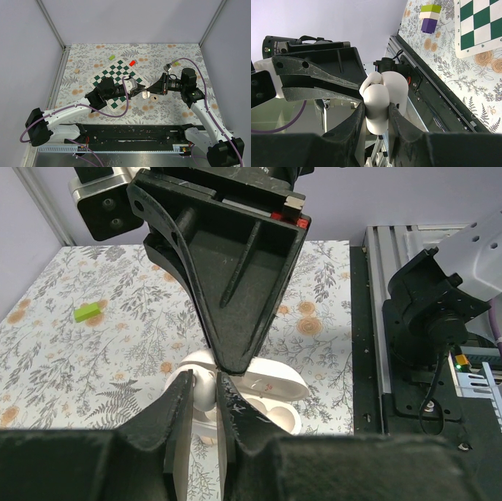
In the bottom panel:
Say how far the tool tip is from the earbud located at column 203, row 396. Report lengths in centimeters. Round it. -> 1 cm
